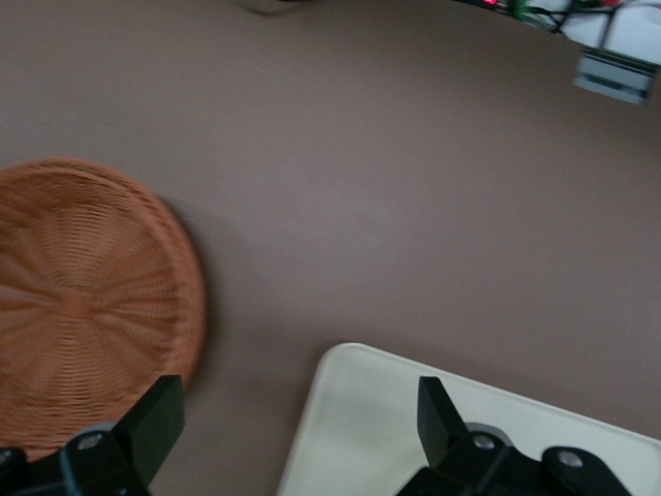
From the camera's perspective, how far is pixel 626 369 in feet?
1.338

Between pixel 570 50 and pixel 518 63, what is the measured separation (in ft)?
0.182

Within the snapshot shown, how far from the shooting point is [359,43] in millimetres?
433

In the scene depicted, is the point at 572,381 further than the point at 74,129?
No

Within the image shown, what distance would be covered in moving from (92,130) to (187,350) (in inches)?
10.73

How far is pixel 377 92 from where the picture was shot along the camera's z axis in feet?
1.413

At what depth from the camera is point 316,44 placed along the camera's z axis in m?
0.436

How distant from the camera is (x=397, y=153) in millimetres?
427

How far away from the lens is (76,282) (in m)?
0.421

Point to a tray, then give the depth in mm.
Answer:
(363, 434), 416 mm

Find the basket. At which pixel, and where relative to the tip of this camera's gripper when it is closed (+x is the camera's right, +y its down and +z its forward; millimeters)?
(83,301), offset (-252, -2, 257)

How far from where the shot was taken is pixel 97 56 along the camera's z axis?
0.446 m

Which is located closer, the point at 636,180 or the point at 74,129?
the point at 636,180

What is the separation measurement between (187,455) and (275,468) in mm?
95

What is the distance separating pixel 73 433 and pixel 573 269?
21.00 inches

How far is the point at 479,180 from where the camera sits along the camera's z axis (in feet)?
1.386

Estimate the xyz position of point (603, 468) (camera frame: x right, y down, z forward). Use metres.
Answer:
(0.063, 0.050, 0.093)

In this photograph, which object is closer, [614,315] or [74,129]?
[614,315]

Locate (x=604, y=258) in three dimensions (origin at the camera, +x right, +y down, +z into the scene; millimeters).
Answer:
(282, 6, 413)
